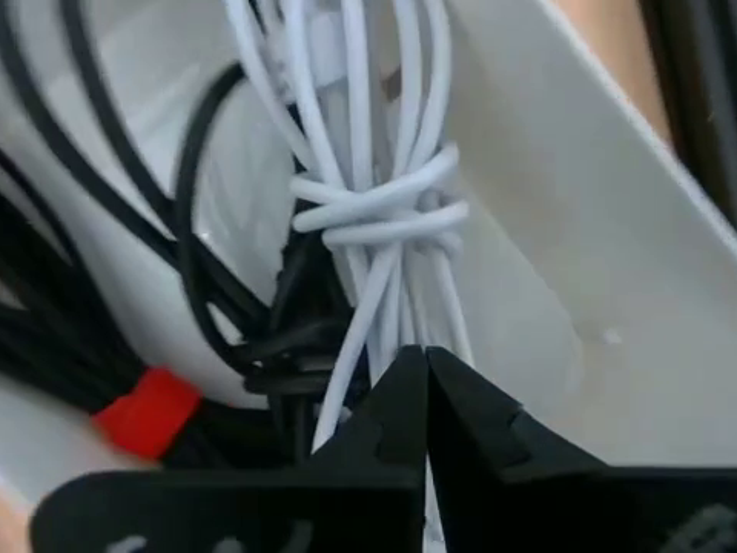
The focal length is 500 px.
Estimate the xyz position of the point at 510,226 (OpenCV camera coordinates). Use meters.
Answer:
(0.046, -0.016, 0.161)

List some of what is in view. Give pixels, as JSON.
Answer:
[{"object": "white cable", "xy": [372, 215]}]

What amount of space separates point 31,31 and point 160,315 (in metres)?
0.092

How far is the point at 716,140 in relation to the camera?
0.152m

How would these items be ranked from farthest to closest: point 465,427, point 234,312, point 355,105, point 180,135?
1. point 180,135
2. point 234,312
3. point 355,105
4. point 465,427

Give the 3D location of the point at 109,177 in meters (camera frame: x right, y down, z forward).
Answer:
(-0.079, -0.030, 0.154)

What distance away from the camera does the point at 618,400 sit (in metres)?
0.159

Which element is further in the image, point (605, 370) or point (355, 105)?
point (605, 370)

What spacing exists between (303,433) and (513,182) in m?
0.094

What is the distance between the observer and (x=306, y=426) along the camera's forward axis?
12.6cm

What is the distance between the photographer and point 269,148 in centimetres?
15.5

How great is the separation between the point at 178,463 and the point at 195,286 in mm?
53

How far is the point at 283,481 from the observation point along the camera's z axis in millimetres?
35

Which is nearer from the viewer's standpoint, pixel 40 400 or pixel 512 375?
pixel 40 400

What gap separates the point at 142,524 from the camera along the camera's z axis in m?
0.036

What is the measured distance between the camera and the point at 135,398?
0.142m

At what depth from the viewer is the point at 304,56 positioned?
0.351 ft

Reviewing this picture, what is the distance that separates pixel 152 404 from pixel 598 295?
0.137 m
